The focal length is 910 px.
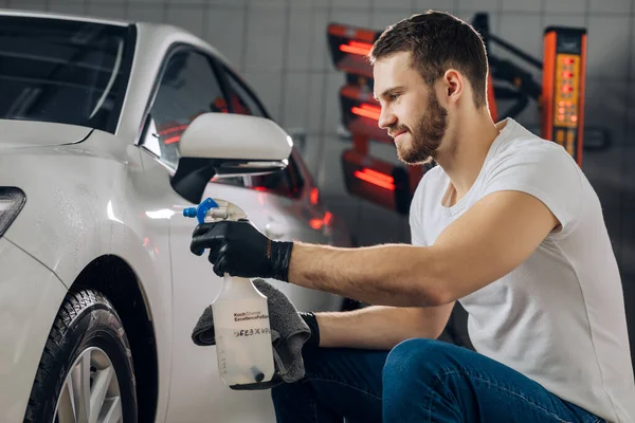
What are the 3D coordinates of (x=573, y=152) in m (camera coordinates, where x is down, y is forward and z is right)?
(-0.34, 5.21, 1.47)

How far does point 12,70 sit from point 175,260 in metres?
0.74

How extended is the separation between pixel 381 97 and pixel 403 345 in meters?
0.51

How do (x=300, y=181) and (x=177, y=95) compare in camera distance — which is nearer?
(x=177, y=95)

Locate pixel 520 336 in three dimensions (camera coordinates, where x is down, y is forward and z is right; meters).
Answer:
(0.24, 1.75, 0.39)

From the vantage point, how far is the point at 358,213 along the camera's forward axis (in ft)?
26.1

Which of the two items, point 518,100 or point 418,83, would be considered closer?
point 418,83

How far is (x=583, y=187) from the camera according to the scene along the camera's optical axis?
5.52ft

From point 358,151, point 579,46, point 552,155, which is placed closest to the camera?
point 552,155

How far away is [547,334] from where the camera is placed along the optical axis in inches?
67.1

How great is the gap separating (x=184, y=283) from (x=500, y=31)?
6.42 m

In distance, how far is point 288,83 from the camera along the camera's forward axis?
801 cm

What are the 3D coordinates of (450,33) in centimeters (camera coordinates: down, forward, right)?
(-36, 182, 27)

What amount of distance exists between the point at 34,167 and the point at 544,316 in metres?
0.95

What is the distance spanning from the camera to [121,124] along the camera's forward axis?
6.35 feet

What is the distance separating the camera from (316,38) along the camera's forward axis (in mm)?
7992

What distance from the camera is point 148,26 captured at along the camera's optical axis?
7.41ft

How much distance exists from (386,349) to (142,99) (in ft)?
2.54

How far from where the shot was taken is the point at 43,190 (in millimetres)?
1415

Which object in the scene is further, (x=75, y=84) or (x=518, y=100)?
(x=518, y=100)

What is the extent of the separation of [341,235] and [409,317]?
4.58 feet

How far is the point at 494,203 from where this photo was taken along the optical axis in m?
1.58

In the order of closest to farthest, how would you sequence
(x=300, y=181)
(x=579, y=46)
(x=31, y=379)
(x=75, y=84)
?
(x=31, y=379) < (x=75, y=84) < (x=300, y=181) < (x=579, y=46)
